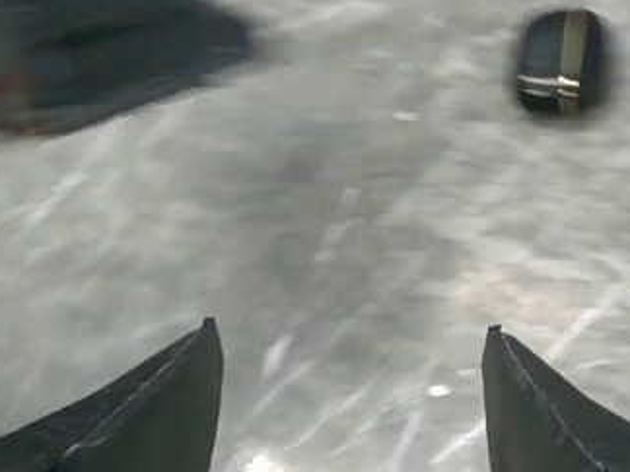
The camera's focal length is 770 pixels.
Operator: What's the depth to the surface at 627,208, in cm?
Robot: approximately 33.6 centimetres
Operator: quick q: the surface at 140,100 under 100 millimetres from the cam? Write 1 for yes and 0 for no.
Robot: 0
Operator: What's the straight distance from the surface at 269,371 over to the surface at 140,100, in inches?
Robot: approximately 7.5 inches
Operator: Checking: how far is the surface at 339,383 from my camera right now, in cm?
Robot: approximately 37.2 centimetres
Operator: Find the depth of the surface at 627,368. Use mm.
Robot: approximately 318 millimetres
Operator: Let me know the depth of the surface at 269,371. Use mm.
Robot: approximately 390 millimetres
